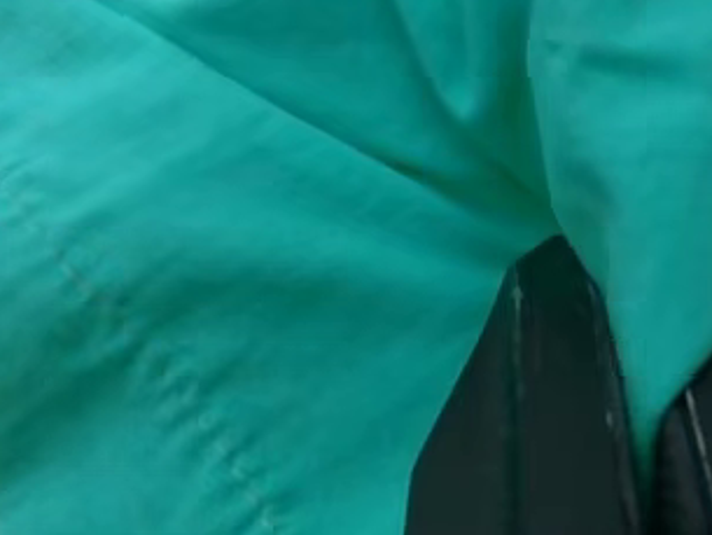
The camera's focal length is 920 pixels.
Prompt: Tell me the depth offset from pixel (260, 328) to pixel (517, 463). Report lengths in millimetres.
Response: -28 mm

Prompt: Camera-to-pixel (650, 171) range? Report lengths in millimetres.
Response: 66 mm

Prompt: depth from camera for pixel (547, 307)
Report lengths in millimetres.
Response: 68 mm

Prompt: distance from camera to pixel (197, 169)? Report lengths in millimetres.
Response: 92 mm

